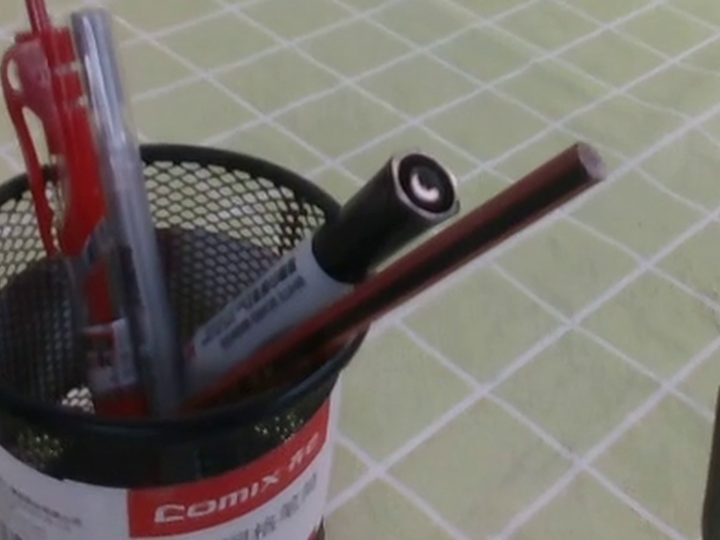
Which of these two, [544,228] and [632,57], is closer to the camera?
[544,228]

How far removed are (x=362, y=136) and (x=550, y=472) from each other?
0.583 ft

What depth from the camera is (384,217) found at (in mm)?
212

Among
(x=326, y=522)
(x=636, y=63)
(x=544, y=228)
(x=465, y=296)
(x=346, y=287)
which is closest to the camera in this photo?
(x=346, y=287)

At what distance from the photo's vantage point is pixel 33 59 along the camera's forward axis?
0.242 meters

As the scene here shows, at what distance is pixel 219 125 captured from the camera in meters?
0.454

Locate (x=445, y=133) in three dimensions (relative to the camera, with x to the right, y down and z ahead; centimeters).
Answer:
(3.6, -5.8, 46.3)

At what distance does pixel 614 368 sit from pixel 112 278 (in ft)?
0.592

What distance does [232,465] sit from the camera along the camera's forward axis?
227 mm

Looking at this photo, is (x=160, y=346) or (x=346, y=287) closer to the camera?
(x=346, y=287)

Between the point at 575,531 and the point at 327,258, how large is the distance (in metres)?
0.137

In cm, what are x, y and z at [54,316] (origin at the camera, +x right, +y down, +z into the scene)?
(-7.3, 1.1, 27.1)

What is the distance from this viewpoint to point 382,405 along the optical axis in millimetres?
348

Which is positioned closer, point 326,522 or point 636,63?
point 326,522

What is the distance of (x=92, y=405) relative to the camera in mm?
269

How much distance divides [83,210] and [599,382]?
18.5cm

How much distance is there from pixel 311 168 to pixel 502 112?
95mm

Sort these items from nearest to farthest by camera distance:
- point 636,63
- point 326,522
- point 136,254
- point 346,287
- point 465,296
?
1. point 346,287
2. point 136,254
3. point 326,522
4. point 465,296
5. point 636,63

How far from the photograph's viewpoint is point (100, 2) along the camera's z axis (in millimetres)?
520

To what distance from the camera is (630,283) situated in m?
0.400

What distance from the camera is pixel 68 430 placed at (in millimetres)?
211

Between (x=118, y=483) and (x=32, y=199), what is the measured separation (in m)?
0.072

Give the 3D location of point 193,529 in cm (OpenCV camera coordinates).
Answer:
(-3.4, 5.4, 23.6)
